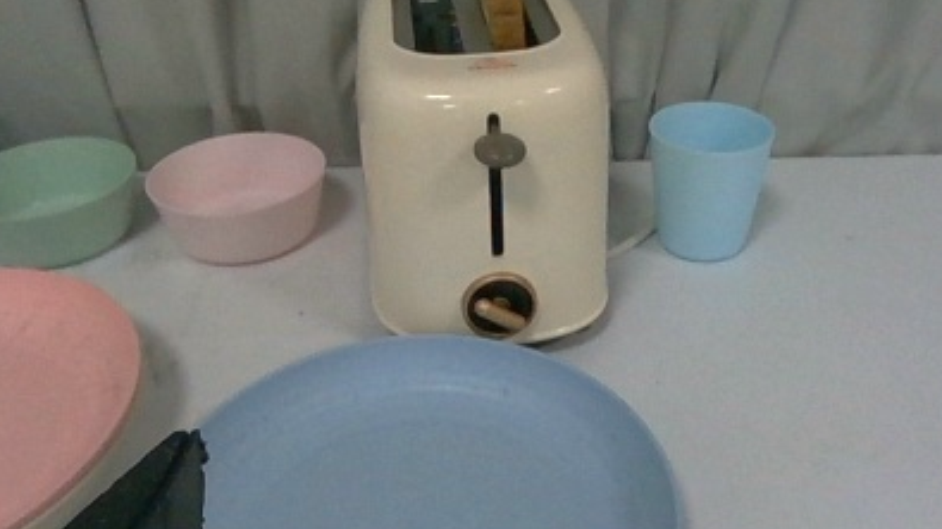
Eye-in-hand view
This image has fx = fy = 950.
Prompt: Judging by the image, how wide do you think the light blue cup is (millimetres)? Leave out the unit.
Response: 65

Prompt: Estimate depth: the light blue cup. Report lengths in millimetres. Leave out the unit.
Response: 629

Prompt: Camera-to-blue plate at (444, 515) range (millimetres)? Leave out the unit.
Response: 424

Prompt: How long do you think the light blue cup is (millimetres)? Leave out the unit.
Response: 105

